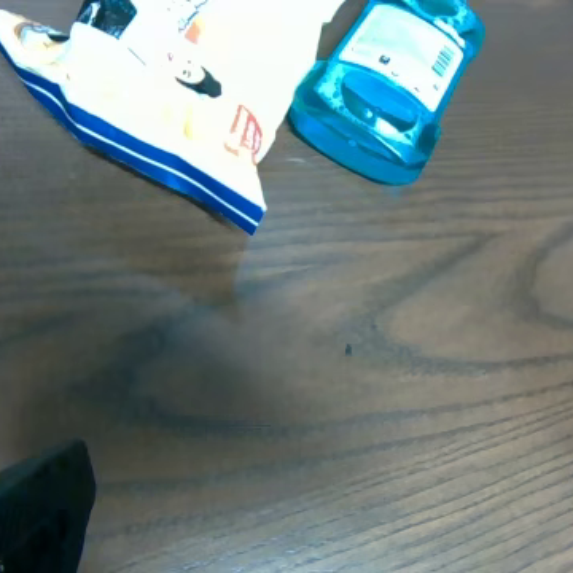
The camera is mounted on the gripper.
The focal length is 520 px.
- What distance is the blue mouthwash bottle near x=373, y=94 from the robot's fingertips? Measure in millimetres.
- 211 mm
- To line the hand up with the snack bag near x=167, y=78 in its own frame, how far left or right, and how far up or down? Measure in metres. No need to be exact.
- Left 0.07 m, up 0.06 m
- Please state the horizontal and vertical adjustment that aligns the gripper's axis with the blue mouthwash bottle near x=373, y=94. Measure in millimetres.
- Right 18 mm, up 45 mm
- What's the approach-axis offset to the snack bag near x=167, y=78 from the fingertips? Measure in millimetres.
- 150 mm
